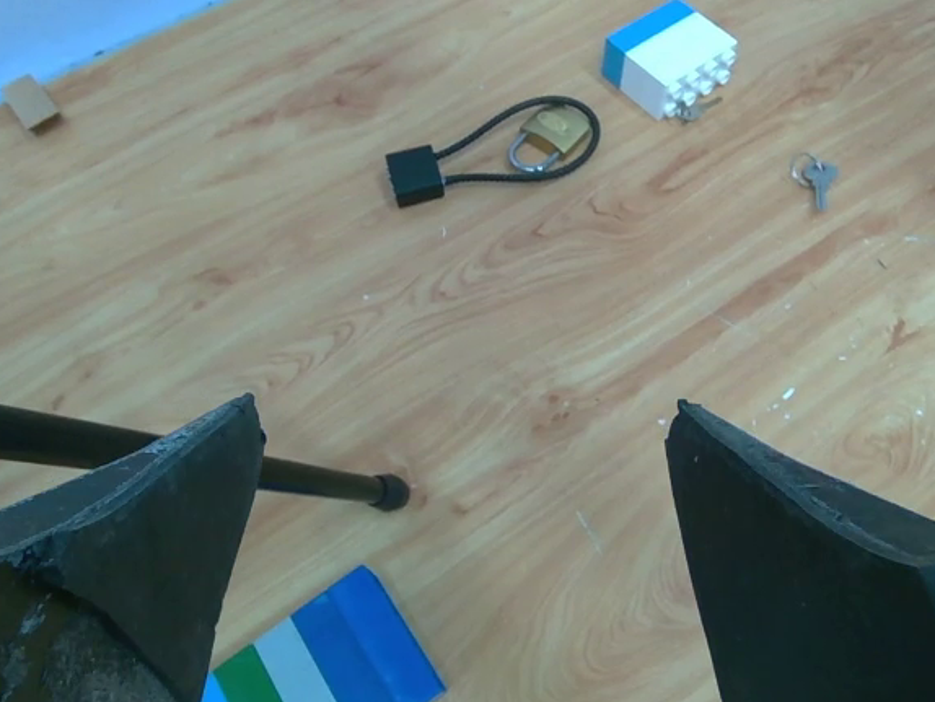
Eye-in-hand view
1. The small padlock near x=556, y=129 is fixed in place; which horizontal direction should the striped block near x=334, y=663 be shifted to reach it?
right
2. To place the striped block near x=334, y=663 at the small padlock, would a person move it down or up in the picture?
up
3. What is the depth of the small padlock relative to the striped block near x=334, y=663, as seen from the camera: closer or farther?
farther
